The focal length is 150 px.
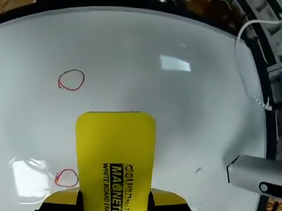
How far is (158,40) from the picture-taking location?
271 millimetres

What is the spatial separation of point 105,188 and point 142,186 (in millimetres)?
24

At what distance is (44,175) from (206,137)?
0.941 ft

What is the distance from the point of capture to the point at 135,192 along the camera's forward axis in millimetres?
84

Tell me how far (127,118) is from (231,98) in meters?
0.310

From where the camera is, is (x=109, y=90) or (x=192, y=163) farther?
(x=192, y=163)

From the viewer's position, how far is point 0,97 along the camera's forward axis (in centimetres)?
17.0

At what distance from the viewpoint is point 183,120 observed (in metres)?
0.257

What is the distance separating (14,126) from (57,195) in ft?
0.579

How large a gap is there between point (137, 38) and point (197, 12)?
21.8 centimetres

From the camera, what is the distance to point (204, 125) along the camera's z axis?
0.883 feet

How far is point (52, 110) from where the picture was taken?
196 mm

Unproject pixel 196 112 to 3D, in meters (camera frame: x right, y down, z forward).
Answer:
(0.104, 0.010, 0.268)

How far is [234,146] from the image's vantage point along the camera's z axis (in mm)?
291

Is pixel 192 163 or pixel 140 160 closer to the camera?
pixel 140 160

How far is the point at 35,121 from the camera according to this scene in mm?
185

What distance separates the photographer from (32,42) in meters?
0.202

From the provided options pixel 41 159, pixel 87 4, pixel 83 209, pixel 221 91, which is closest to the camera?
pixel 83 209

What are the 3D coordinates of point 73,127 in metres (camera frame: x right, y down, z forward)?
(-0.097, 0.032, 0.201)

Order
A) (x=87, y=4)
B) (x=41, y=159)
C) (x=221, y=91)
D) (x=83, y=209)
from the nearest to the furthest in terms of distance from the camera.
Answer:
(x=83, y=209) → (x=41, y=159) → (x=87, y=4) → (x=221, y=91)

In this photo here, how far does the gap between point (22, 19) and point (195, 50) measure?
0.363m

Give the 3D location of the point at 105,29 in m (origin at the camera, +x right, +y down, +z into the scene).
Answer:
(-0.058, -0.139, 0.244)
